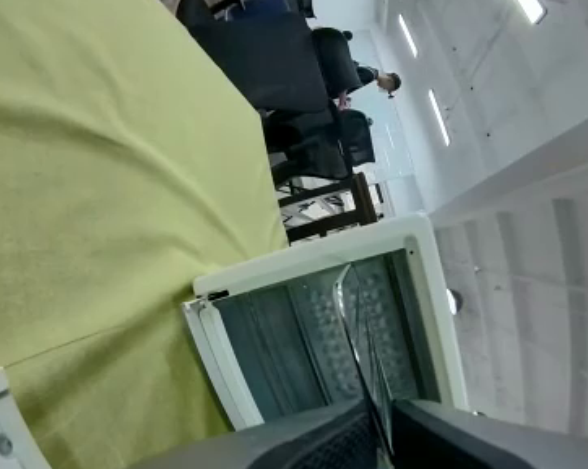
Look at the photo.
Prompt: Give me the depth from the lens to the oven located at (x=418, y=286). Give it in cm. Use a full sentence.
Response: Seen from the camera, the oven located at (x=418, y=286) lies at a depth of 20.3 centimeters.

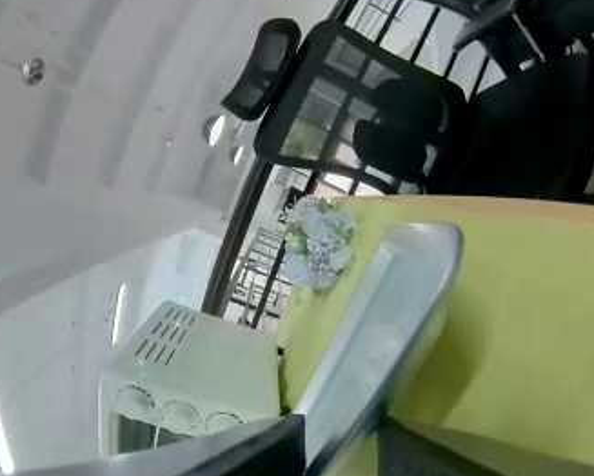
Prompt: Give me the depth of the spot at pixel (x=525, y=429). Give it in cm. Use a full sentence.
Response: Seen from the camera, the spot at pixel (x=525, y=429) lies at a depth of 7.6 centimeters.

